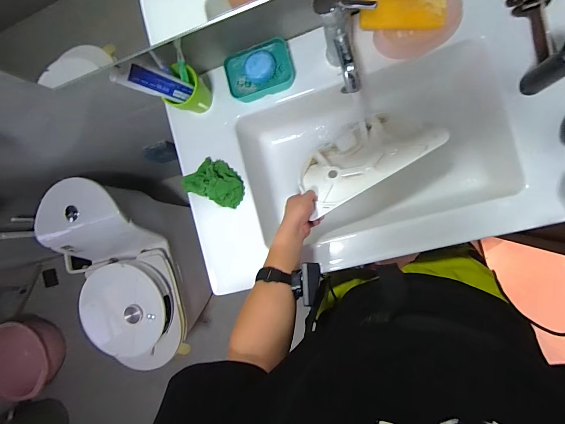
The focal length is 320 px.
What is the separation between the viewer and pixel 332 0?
48.2 centimetres

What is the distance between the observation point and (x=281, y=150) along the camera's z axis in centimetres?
79.6

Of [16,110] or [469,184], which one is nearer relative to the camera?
[469,184]

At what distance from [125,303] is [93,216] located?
312 millimetres

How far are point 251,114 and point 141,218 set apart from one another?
2.304 ft

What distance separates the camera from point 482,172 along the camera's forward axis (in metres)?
0.69

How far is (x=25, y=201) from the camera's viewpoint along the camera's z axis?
116.0 centimetres

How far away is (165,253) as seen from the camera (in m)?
1.14

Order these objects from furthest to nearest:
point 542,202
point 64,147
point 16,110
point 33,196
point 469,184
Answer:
point 33,196 → point 64,147 → point 16,110 → point 469,184 → point 542,202

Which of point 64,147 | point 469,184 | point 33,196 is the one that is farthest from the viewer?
point 33,196

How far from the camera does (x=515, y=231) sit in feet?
1.90

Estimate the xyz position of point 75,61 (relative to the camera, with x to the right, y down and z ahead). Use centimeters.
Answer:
(-76.4, -55.4, 118.3)

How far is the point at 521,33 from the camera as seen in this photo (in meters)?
0.57

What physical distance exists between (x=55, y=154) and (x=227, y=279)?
810mm

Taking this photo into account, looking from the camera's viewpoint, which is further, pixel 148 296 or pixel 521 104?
pixel 148 296

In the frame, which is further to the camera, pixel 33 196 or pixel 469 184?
pixel 33 196

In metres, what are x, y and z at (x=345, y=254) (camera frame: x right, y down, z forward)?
(0.125, 0.084, 0.641)

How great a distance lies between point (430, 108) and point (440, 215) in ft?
0.83

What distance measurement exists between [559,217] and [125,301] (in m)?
1.17

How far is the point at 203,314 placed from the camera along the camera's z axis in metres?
1.45

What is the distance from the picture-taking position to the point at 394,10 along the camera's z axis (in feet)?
1.84

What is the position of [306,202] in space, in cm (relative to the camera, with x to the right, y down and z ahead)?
(4.7, -1.8, 62.2)

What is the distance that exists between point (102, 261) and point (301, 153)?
2.916 feet
